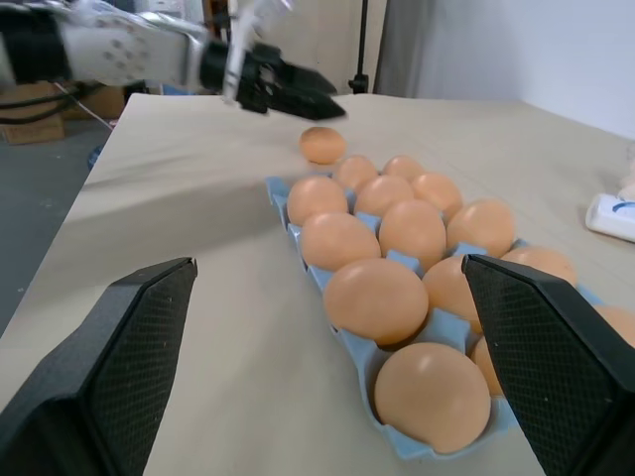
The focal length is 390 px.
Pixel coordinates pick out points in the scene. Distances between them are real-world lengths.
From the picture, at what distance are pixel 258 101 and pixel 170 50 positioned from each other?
0.278 feet

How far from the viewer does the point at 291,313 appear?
0.782 feet

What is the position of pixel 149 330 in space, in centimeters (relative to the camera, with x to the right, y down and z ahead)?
(-3.0, 1.8, 7.3)

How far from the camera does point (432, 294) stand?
8.18 inches

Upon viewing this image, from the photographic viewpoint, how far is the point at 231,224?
32.3 cm

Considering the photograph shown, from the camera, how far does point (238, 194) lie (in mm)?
365

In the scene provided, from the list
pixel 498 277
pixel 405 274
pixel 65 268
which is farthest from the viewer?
pixel 65 268

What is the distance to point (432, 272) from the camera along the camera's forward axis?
215mm

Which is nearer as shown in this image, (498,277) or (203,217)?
(498,277)

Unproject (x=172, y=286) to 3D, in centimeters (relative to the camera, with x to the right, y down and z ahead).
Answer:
(-3.1, 1.1, 8.6)

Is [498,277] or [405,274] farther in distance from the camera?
[405,274]

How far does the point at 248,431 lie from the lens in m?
0.171

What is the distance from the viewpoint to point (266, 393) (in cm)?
18.9

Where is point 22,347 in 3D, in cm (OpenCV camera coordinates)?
(-15.2, 5.9, 20.4)

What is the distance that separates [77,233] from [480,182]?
401 millimetres

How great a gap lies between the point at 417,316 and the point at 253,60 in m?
0.267

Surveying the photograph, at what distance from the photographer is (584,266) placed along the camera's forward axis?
1.013 ft

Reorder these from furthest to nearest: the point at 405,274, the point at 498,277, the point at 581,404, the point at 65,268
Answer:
the point at 65,268
the point at 405,274
the point at 498,277
the point at 581,404

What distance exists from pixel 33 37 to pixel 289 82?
19.7 centimetres

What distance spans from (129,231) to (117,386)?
270 mm

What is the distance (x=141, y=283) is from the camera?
76mm

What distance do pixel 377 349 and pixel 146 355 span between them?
0.402 feet
